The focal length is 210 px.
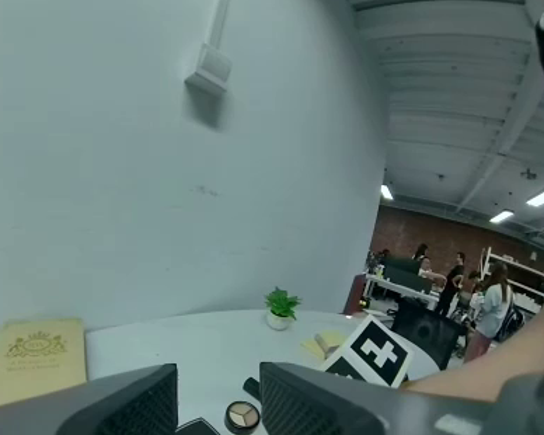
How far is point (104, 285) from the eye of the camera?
1.021 ft

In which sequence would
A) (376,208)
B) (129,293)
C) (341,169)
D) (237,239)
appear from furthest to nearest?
1. (376,208)
2. (341,169)
3. (237,239)
4. (129,293)

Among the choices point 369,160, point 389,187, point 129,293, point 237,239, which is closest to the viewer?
point 129,293

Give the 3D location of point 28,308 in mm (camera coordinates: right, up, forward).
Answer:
(-418, -136, 191)

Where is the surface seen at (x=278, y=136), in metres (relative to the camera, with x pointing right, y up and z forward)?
(0.025, 0.253, 0.675)

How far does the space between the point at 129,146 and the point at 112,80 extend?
0.425ft

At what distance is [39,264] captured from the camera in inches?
8.54

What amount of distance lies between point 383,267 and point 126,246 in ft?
13.789

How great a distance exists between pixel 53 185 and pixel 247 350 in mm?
491

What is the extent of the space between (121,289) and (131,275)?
1.45 inches

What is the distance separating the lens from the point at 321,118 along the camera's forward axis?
0.889m

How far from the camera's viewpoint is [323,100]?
0.887 metres

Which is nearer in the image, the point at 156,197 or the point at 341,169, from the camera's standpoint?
the point at 156,197

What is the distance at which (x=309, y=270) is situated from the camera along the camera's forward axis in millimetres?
1011

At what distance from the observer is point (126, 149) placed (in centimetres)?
33.4

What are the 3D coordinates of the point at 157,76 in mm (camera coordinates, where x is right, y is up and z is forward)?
(-207, 295, 360)

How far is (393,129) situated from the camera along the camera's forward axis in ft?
9.955

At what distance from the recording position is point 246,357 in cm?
36.6

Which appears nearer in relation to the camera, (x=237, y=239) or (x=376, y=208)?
(x=237, y=239)

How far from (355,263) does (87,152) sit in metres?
1.820

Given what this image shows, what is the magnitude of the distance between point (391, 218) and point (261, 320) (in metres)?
6.333

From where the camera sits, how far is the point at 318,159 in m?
0.906

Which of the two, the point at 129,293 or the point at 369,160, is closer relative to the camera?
the point at 129,293
